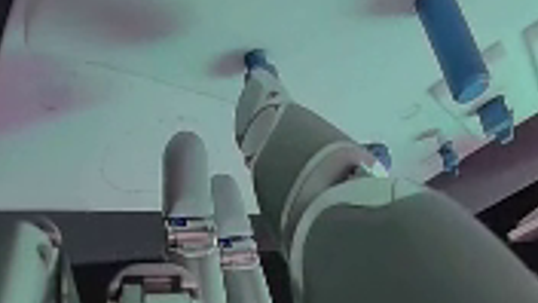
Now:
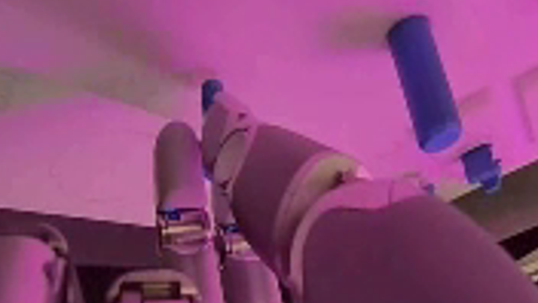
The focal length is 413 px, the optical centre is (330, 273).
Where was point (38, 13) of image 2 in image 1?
[100, 10]
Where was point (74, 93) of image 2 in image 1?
[128, 85]
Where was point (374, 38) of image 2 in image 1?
[404, 6]
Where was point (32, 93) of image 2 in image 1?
[87, 90]
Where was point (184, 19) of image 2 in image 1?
[235, 5]
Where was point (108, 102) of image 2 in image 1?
[159, 91]
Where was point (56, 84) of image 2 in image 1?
[111, 78]
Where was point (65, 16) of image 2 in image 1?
[126, 11]
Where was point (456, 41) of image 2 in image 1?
[472, 2]
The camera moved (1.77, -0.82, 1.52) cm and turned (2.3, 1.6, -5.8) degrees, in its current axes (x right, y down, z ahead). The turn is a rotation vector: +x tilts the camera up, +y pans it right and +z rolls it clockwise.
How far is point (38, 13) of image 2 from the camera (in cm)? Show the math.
Match in image 1: (100, 10)
Lens distortion: too large to triangulate
Estimated depth ≈ 9.6 cm
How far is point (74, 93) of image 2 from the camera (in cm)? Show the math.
Match in image 1: (128, 85)
Lens distortion: too large to triangulate
Estimated depth ≈ 13.4 cm
